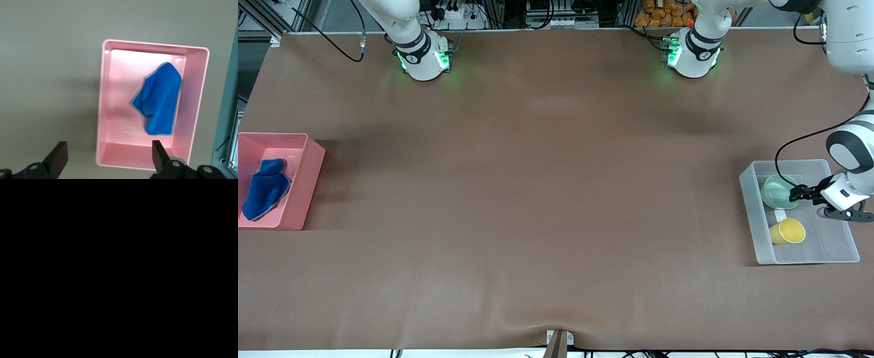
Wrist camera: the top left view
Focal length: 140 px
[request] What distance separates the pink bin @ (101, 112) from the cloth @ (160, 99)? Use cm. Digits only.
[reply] 16
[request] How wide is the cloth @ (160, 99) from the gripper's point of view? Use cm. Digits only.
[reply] 13
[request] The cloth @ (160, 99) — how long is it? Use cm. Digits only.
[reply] 22
